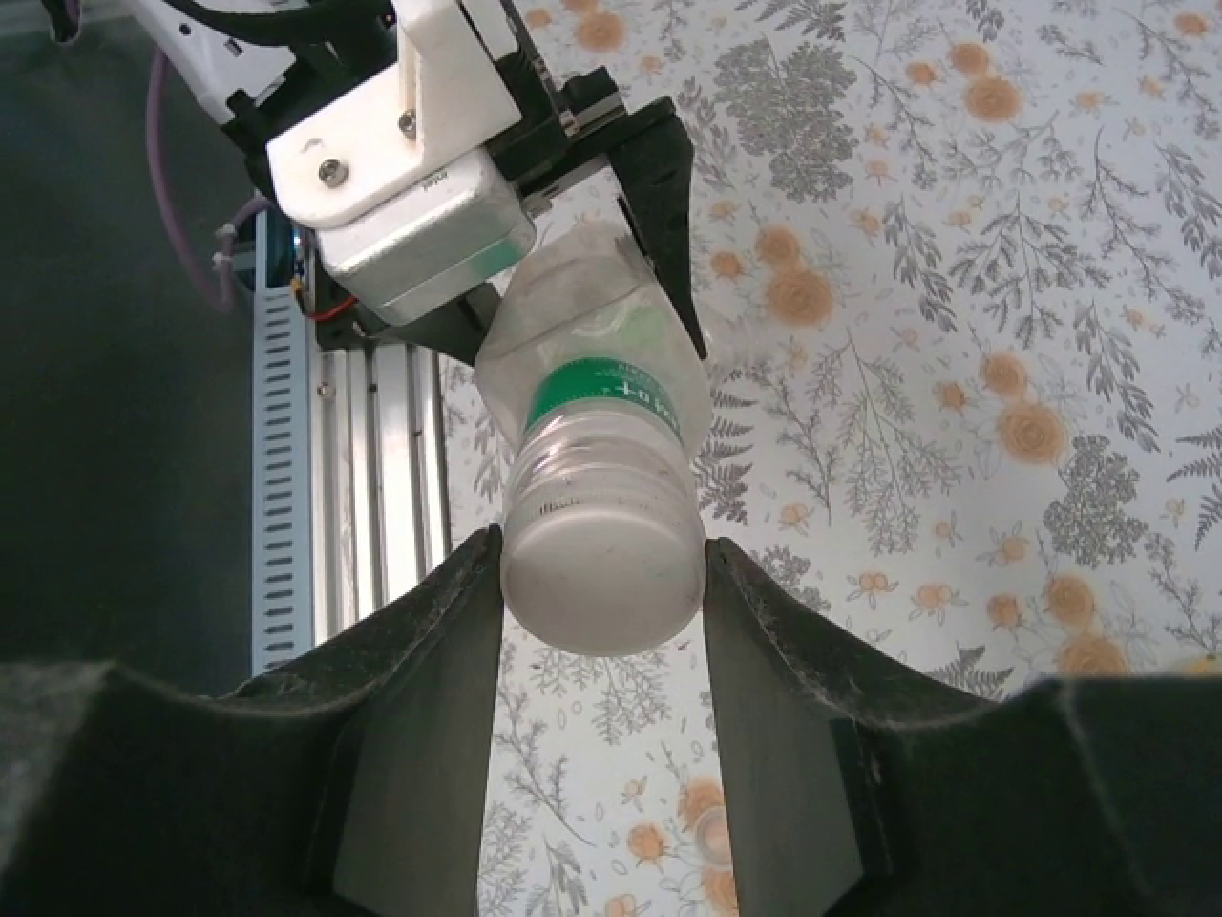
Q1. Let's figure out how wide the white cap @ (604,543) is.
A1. approximately 37 millimeters

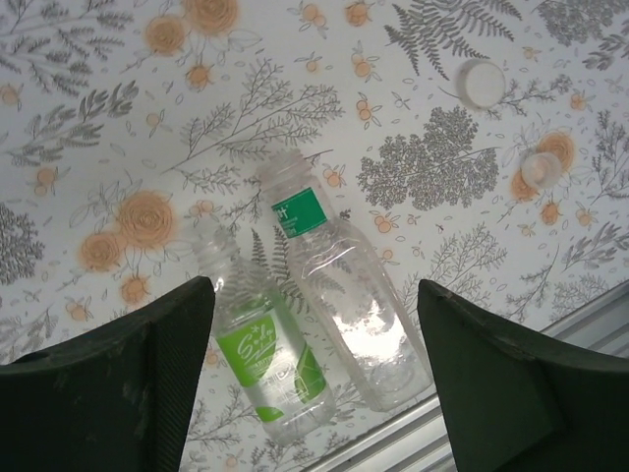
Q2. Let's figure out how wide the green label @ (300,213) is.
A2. approximately 32 millimeters

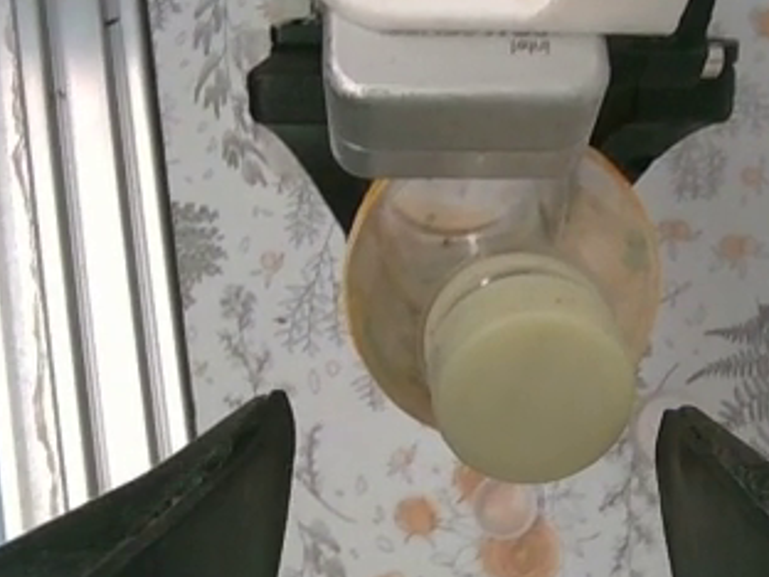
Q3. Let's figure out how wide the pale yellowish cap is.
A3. approximately 30 millimeters

